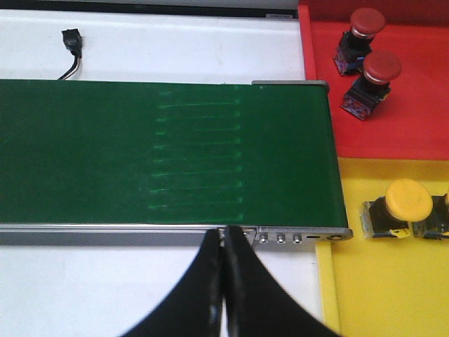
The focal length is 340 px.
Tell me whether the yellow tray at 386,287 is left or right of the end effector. right
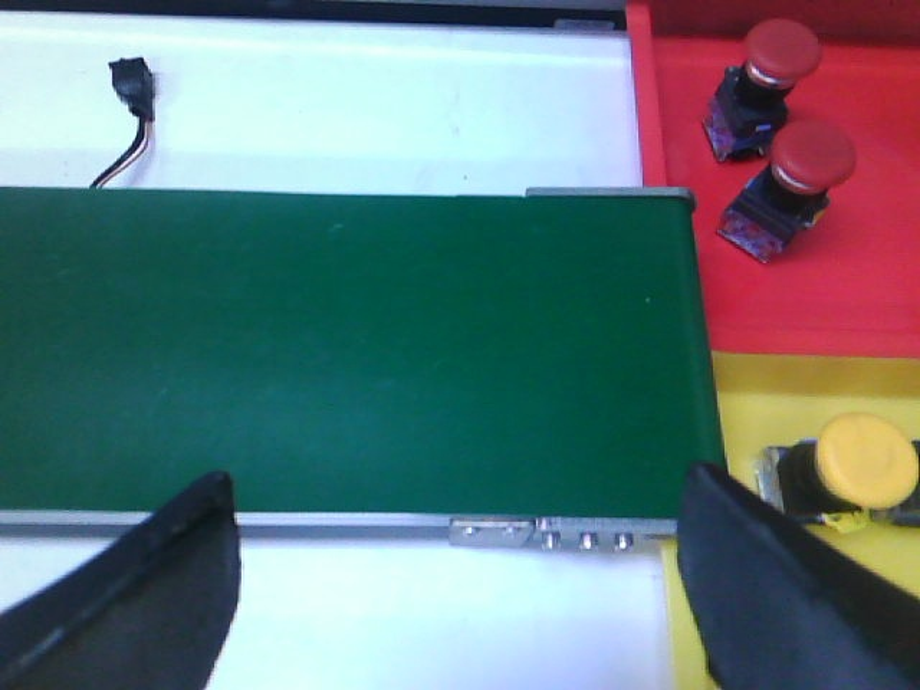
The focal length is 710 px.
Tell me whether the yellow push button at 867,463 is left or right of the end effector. right
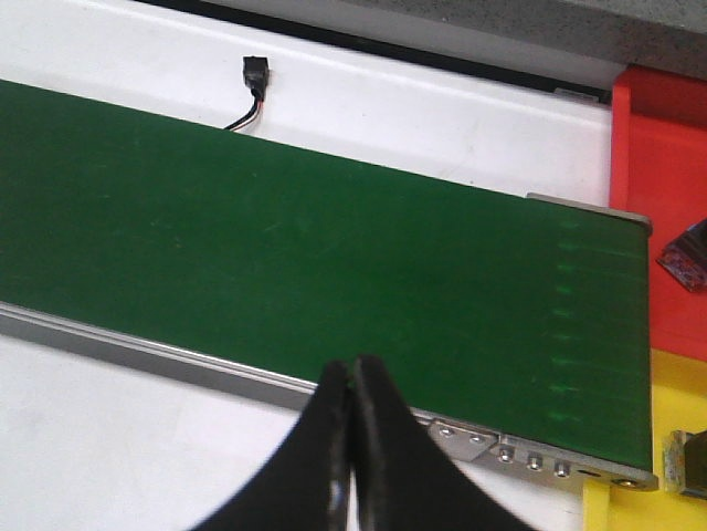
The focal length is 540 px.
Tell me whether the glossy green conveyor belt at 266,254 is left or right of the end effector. left
